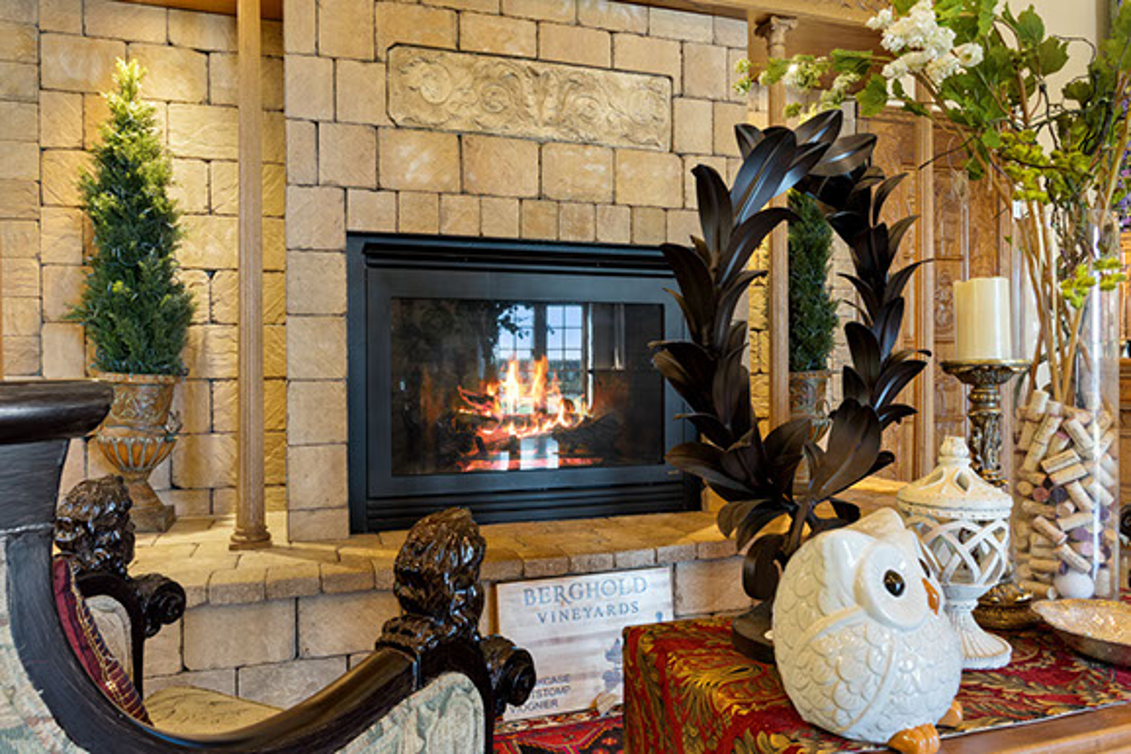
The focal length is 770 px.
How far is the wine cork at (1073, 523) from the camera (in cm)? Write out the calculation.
Edges: (1058, 526), (1094, 515)
Actual size ≈ 5.5 cm
Apparent size = √((1094 − 1058)² + (526 − 515)²) = 38 px
Distance from the camera = focal length × actual size / apparent size = 770 × 5.5 / 38 = 111.4 cm
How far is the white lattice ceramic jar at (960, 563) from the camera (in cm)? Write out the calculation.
Edges: (934, 467), (1011, 657)
Actual size ≈ 27.3 cm
Apparent size = √((1011 − 934)² + (657 − 467)²) = 205 px
Distance from the camera = focal length × actual size / apparent size = 770 × 27.3 / 205 = 102.5 cm
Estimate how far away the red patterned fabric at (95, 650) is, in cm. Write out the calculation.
Edges: (55, 556), (145, 724)
Actual size ≈ 12.8 cm
Apparent size = √((145 − 55)² + (724 − 556)²) = 191 px
Distance from the camera = focal length × actual size / apparent size = 770 × 12.8 / 191 = 51.6 cm
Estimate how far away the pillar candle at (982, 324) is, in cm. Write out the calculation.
Edges: (982, 277), (982, 361)
Actual size ≈ 13.5 cm
Apparent size = 361 − 277 = 84 px
Distance from the camera = focal length × actual size / apparent size = 770 × 13.5 / 84 = 123.8 cm
